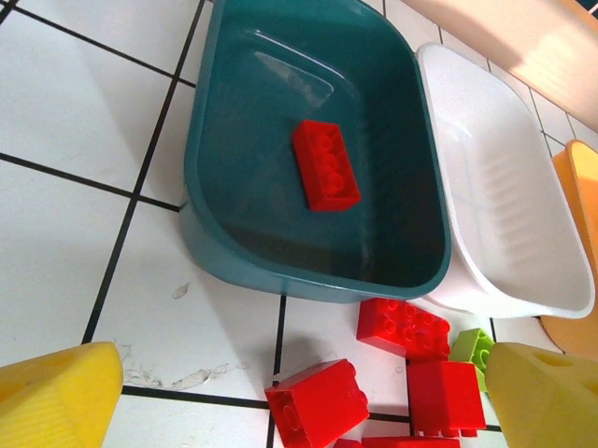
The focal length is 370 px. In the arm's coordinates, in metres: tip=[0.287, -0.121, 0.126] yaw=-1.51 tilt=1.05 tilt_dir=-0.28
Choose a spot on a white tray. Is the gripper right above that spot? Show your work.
White tray: pixel (518, 261)
Going straight down, the gripper lands at: (184, 390)
Error right in the picture ≈ 0.291 m
Error up in the picture ≈ 0.122 m
Picture right, in the arm's axes = (cos(yaw), sin(yaw)) = (cos(-1.51), sin(-1.51)) = (0.061, -0.998)
Picture up, in the arm's axes = (-sin(yaw), cos(yaw)) = (0.998, 0.061)
Move = error right × picture right + error up × picture up = 0.291 × (0.061, -0.998) + 0.122 × (0.998, 0.061) = (0.140, -0.283) m
Target = tip + move = (0.287, -0.121) + (0.140, -0.283) = (0.427, -0.404) m
Distance to move = √(0.140² + (-0.283)²) = 0.316 m
Lined up (within 0.02 m)? 0.316 ≥ 0.02, so no
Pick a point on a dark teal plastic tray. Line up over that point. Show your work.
Dark teal plastic tray: pixel (285, 63)
Going straight down, the gripper lands at: (184, 390)
Error right in the picture ≈ 0.046 m
Error up in the picture ≈ 0.260 m
Picture right, in the arm's axes = (cos(yaw), sin(yaw)) = (cos(-1.51), sin(-1.51)) = (0.061, -0.998)
Picture up, in the arm's axes = (-sin(yaw), cos(yaw)) = (0.998, 0.061)
Move = error right × picture right + error up × picture up = 0.046 × (0.061, -0.998) + 0.260 × (0.998, 0.061) = (0.262, -0.030) m
Target = tip + move = (0.287, -0.121) + (0.262, -0.030) = (0.549, -0.151) m
Distance to move = √(0.262² + (-0.030)²) = 0.264 m
Already lined up (within 0.02 m)? 0.264 ≥ 0.02, so no
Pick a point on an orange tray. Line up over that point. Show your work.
Orange tray: pixel (584, 333)
Going straight down, the gripper lands at: (184, 390)
Error right in the picture ≈ 0.324 m
Error up in the picture ≈ 0.054 m
Picture right, in the arm's axes = (cos(yaw), sin(yaw)) = (cos(-1.51), sin(-1.51)) = (0.061, -0.998)
Picture up, in the arm's axes = (-sin(yaw), cos(yaw)) = (0.998, 0.061)
Move = error right × picture right + error up × picture up = 0.324 × (0.061, -0.998) + 0.054 × (0.998, 0.061) = (0.074, -0.320) m
Target = tip + move = (0.287, -0.121) + (0.074, -0.320) = (0.361, -0.441) m
Distance to move = √(0.074² + (-0.320)²) = 0.328 m
Already lined up (within 0.02 m)? 0.328 ≥ 0.02, so no
